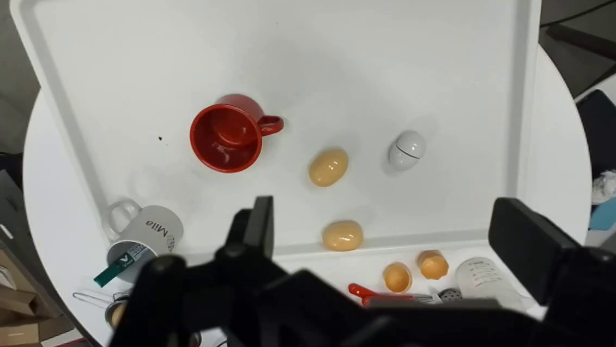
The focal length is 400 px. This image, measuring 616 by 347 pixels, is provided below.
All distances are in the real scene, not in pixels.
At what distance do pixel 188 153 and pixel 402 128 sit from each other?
0.318 meters

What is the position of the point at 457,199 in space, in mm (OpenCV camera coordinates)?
(228, 40, 615)

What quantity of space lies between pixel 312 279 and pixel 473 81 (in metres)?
0.514

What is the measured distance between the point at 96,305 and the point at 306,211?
0.436 meters

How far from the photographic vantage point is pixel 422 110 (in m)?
0.558

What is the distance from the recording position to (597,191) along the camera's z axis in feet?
2.773

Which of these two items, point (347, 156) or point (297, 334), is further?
point (347, 156)

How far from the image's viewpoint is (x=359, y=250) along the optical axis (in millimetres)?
643

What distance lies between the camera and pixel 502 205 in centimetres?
15.4

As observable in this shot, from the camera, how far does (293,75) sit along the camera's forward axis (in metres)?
0.545

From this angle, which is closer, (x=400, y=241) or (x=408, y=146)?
(x=408, y=146)

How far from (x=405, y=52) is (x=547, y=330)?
491mm

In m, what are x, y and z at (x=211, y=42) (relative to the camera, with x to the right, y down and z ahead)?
(-0.129, -0.175, 0.532)

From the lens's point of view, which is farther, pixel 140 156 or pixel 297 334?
pixel 140 156

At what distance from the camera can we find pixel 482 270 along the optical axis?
24.73 inches

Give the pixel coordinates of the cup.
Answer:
(247, 141)

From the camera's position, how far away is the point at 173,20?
52.3cm

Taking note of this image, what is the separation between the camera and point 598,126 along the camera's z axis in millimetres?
819
